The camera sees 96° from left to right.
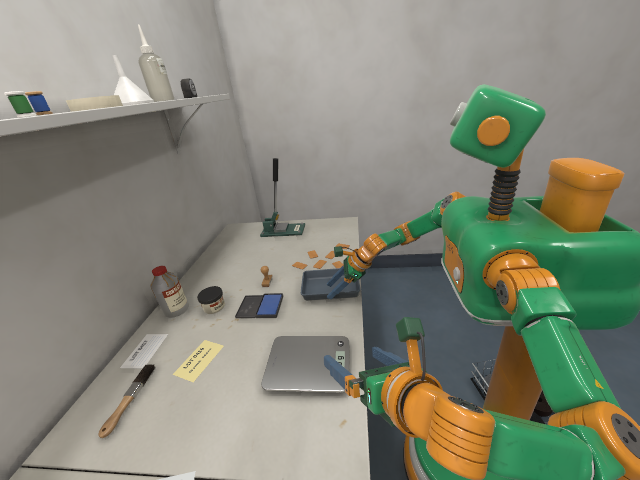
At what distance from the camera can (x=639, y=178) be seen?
1905 millimetres

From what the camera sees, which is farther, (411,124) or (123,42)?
(411,124)

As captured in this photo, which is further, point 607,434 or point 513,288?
point 513,288

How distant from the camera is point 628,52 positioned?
1.597 metres

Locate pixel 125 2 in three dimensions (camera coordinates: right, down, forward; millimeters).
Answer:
(-678, -828, 1007)

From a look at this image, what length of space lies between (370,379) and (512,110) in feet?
1.541

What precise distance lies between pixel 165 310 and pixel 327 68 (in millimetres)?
1617

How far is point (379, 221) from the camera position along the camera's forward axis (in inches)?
87.79

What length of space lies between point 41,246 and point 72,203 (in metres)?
0.142

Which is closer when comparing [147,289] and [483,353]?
[147,289]

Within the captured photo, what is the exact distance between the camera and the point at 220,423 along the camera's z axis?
662 mm

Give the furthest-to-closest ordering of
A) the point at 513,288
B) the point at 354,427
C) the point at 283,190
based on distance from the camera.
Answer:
the point at 283,190 > the point at 354,427 > the point at 513,288

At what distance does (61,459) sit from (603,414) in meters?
0.972

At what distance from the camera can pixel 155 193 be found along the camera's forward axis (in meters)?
1.114

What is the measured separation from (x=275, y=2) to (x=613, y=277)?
1.965 meters

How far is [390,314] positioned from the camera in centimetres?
194.2

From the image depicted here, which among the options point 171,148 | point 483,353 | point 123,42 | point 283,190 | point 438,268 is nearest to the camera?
point 123,42

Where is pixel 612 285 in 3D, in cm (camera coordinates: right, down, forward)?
(53.5, 8.3, 52.7)

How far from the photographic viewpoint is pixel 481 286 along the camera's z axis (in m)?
0.569

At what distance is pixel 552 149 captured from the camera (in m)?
1.870

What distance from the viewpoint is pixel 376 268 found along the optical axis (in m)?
2.424

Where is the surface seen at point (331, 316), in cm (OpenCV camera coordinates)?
(3.7, 24.6, 92.7)

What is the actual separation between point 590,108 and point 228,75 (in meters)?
2.226
